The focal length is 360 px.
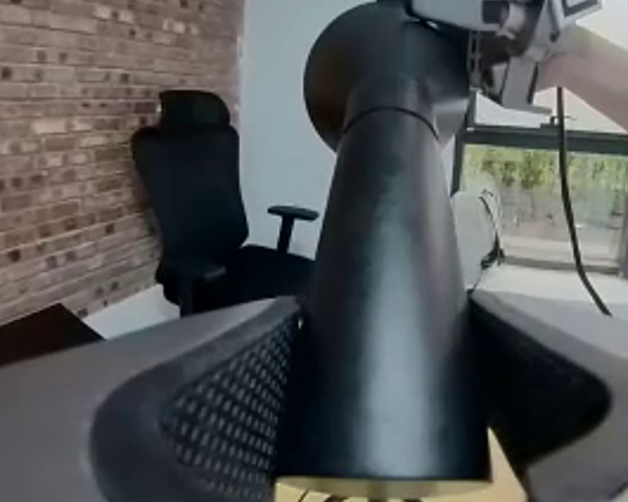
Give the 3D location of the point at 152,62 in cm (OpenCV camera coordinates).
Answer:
(-70.1, -72.5, 131.0)

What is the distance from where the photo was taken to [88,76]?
1115mm

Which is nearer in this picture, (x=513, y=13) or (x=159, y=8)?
(x=513, y=13)

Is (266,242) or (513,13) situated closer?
(513,13)

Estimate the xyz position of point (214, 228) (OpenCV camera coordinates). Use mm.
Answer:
(-416, -83, 1534)

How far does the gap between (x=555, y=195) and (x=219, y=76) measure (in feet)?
5.952

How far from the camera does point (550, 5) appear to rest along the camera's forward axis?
0.199 metres

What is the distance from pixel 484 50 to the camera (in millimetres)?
272

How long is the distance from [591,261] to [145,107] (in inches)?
86.50

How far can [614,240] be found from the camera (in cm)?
146.3

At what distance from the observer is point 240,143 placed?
1956mm

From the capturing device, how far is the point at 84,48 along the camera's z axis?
1.052 m

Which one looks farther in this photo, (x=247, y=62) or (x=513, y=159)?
(x=247, y=62)

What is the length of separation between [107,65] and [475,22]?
54.94 inches

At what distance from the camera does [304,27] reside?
4.999 feet

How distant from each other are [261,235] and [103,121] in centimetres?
108.4

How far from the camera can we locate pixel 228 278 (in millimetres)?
1470

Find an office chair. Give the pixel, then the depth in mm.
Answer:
(204, 192), 1465 mm
